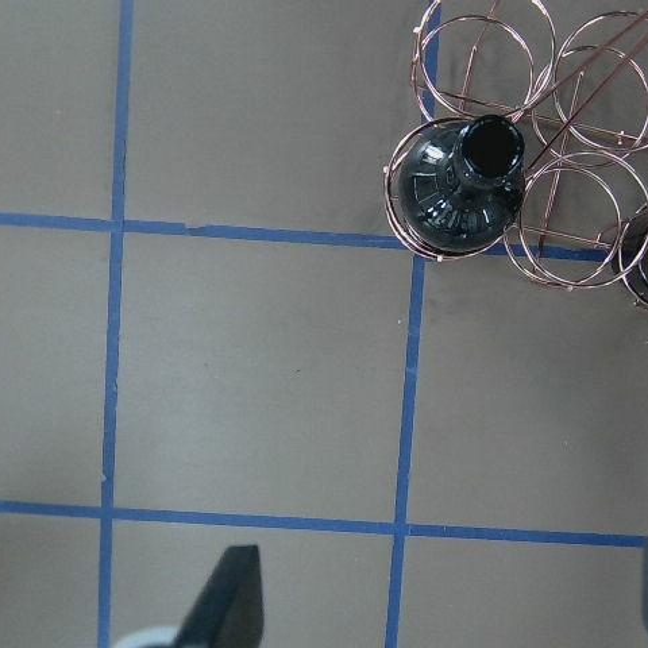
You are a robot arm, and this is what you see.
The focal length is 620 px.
required lateral move for the bottle at (x=471, y=215): right
Wrist image vertical direction from the gripper axis for the bottle at (x=471, y=215): up
forward gap from fingertips along the gripper's axis to the bottle at (x=471, y=215) (cm): 18.2
